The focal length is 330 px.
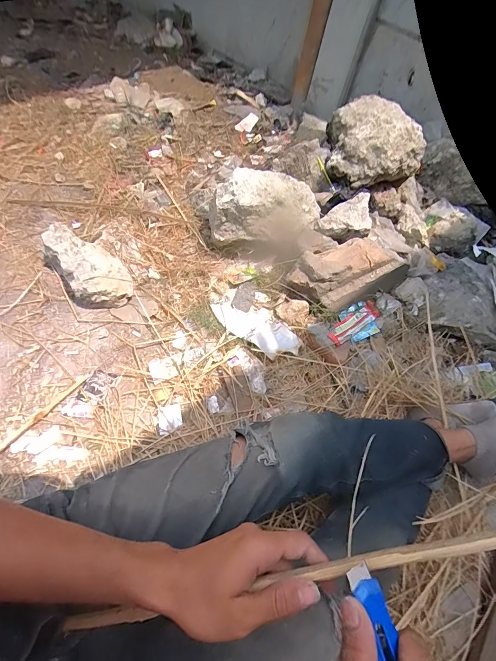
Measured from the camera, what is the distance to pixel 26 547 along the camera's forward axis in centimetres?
28.3

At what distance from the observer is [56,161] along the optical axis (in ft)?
4.046

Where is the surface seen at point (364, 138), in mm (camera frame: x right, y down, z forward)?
(392, -645, 1113)

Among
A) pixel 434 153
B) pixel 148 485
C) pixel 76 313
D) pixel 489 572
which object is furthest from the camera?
pixel 434 153

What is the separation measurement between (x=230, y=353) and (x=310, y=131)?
1088 mm

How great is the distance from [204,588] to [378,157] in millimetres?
1226

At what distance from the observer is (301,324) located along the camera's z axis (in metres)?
0.972

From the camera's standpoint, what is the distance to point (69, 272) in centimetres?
90.7

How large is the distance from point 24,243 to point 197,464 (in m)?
0.955

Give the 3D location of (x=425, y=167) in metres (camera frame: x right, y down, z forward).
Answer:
(0.689, -0.633, 1.289)

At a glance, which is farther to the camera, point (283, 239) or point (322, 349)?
point (283, 239)

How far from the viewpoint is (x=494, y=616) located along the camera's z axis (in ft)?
1.917

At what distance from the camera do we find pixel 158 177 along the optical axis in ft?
4.127

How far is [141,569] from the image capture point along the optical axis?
280 millimetres

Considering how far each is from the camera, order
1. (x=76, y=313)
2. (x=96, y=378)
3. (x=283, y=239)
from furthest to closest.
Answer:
1. (x=283, y=239)
2. (x=76, y=313)
3. (x=96, y=378)

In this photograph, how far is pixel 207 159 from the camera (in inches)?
53.74

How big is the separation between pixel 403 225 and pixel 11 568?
4.209 feet

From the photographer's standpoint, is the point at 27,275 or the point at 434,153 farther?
the point at 434,153

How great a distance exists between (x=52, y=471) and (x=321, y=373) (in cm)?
67.7

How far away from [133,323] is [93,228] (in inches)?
15.77

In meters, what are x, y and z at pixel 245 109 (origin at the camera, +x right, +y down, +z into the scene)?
(-0.012, -1.074, 1.610)

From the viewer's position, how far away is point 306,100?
1555 millimetres

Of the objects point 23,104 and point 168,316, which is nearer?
point 168,316
